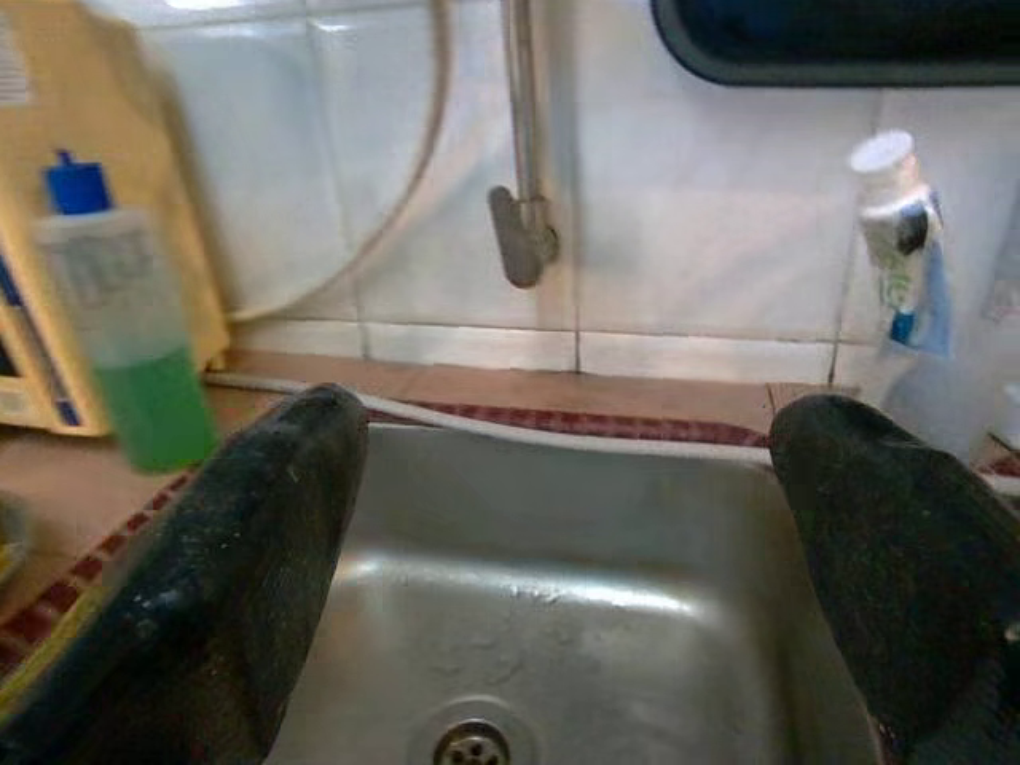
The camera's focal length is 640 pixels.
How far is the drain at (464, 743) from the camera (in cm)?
43.0
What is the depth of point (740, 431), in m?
0.436
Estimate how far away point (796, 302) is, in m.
0.460
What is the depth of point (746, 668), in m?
0.423
